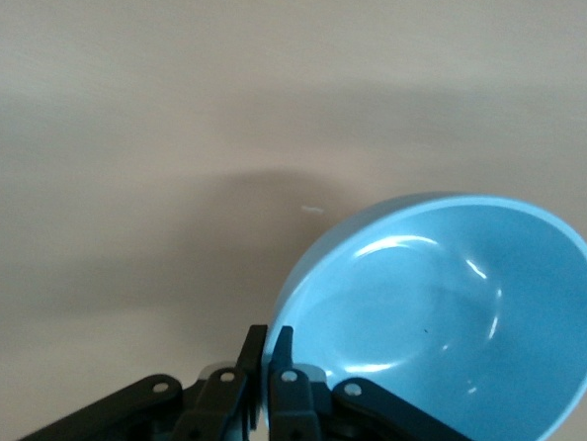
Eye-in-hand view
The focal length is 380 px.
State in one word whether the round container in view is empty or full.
Empty

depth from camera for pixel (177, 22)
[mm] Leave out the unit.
187

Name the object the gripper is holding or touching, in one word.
Bowl

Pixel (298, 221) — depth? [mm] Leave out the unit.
227

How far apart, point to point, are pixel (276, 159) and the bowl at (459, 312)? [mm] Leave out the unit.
123

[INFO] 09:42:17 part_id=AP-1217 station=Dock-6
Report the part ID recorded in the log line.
The part ID is AP-1217.

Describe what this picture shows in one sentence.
A black gripper holds a shiny light blue bowl by its rim in front of a plain, pale surface with soft shadows.

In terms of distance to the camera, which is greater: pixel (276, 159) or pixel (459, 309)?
pixel (276, 159)

